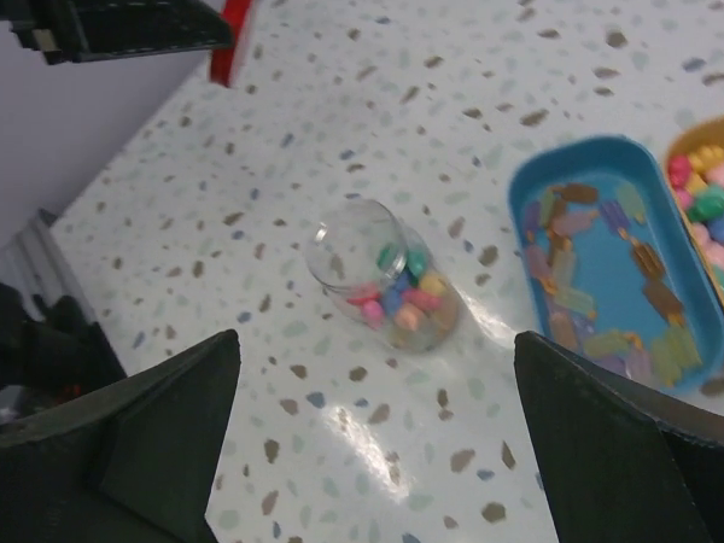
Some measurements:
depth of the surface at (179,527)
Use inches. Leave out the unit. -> 4.1
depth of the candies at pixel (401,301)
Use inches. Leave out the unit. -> 13.6
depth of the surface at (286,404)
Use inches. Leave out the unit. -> 16.1
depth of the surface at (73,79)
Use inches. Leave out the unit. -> 25.2
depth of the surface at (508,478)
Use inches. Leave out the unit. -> 12.3
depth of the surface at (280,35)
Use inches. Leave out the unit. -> 25.3
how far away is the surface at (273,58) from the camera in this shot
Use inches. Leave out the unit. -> 24.8
